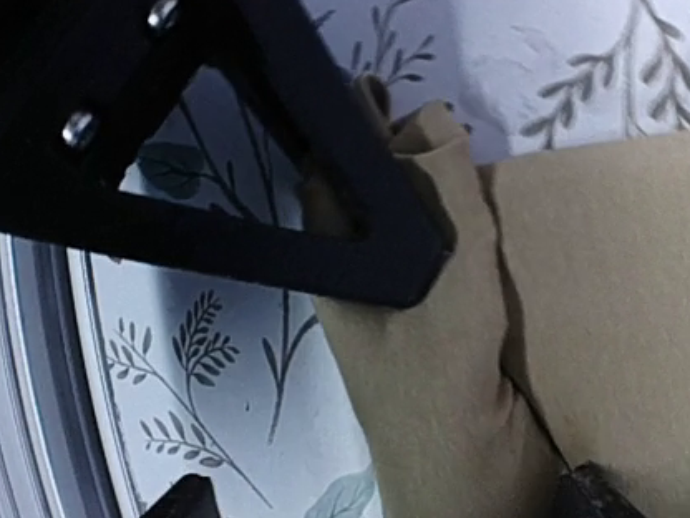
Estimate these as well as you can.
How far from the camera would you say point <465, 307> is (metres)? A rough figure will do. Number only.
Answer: 0.10
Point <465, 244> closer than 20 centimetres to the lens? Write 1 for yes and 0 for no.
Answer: 1
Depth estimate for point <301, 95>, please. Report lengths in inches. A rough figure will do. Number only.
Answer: 3
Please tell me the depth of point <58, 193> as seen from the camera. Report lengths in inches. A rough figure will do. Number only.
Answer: 3
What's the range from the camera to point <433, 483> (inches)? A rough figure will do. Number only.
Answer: 4
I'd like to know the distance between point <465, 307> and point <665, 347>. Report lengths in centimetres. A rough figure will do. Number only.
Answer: 4
